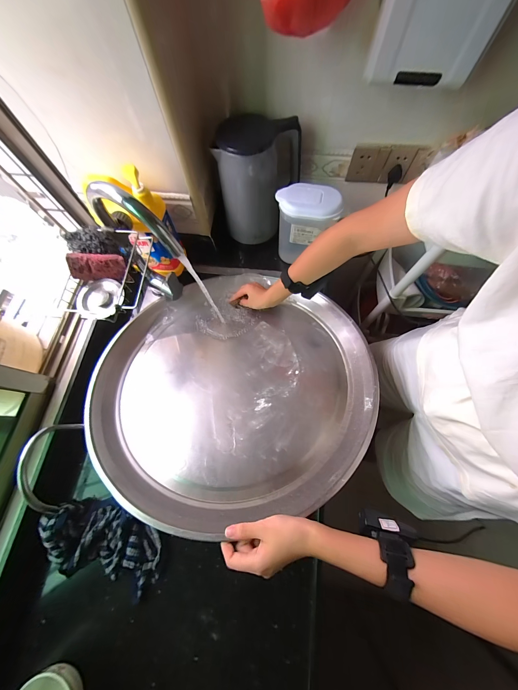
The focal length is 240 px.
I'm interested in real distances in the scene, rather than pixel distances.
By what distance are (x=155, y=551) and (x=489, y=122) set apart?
1092mm

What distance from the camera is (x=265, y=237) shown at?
2.252 feet

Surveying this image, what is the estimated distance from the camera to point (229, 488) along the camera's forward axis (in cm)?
41.1

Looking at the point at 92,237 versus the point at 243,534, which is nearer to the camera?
the point at 243,534

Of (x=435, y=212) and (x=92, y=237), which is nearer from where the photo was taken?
(x=435, y=212)

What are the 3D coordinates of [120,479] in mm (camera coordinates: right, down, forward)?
(-230, 225, 399)

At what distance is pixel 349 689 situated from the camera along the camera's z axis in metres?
0.60

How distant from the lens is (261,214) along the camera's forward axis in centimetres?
62.8

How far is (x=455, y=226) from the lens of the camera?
0.695 ft

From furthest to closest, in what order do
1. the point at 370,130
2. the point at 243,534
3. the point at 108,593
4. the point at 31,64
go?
the point at 370,130 → the point at 108,593 → the point at 31,64 → the point at 243,534

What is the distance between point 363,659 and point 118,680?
674 millimetres

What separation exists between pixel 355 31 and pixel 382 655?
4.927 ft

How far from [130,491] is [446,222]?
0.54 m

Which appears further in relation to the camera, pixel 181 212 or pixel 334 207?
pixel 181 212

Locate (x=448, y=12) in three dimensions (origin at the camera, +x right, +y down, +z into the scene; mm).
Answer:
(278, -489, 352)

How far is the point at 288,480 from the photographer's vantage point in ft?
1.36

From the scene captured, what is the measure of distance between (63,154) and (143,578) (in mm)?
871

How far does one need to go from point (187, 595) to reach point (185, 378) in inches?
16.25

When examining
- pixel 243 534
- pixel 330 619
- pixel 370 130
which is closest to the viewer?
pixel 243 534

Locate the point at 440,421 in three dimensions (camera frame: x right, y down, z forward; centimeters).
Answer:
(28.7, 12.1, 38.0)

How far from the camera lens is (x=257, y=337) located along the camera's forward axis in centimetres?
60.2

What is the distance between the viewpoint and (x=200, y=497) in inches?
15.93

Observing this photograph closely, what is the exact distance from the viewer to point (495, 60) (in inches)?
16.15
